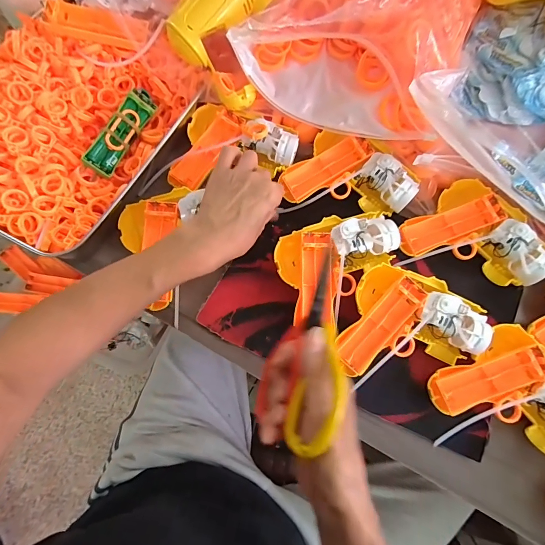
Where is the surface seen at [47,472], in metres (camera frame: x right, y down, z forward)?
(-0.620, 0.553, 0.917)

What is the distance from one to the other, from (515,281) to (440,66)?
0.243 meters

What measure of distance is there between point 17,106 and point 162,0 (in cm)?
19.9

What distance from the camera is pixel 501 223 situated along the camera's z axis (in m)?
0.374

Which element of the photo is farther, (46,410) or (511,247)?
(46,410)

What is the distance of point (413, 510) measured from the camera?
1.427 ft

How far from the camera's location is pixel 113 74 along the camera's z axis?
0.404 metres

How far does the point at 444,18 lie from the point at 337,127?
14.2cm

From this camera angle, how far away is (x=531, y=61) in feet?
1.125

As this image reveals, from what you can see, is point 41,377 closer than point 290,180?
Yes

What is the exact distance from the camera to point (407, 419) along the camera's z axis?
34.3cm

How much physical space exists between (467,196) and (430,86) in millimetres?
138

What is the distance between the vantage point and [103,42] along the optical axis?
1.287ft

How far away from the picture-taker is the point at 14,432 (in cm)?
24.8

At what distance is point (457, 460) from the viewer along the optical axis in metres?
0.336

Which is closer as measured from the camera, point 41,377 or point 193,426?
point 41,377

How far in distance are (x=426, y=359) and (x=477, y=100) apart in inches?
11.30

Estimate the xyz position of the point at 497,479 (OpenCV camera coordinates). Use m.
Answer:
(0.224, 0.206, 0.330)

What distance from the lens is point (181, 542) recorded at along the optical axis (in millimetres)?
245

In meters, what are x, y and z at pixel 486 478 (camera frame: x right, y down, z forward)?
(0.213, 0.205, 0.332)

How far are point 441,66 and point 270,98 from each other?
7.29 inches

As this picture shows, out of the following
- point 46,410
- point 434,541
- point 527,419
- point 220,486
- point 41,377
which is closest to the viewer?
point 41,377

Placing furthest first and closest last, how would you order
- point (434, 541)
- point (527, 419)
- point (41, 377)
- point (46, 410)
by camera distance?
point (46, 410) > point (434, 541) > point (527, 419) > point (41, 377)
